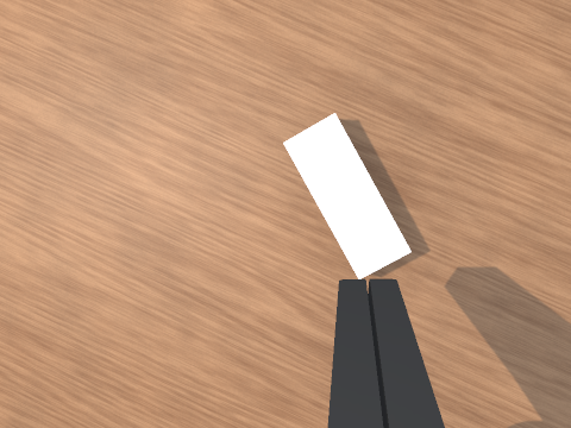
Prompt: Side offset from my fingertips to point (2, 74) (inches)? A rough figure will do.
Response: 6 in left or so.

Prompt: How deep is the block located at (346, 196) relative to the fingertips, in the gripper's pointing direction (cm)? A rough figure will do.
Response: Roughly 5 cm ahead of the tips.

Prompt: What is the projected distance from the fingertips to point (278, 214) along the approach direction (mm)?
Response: It's 56 mm.

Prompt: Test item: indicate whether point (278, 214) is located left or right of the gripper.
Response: I'm going with left.

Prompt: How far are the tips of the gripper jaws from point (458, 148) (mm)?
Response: 77 mm from the fingertips.

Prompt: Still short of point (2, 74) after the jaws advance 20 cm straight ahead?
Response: No.

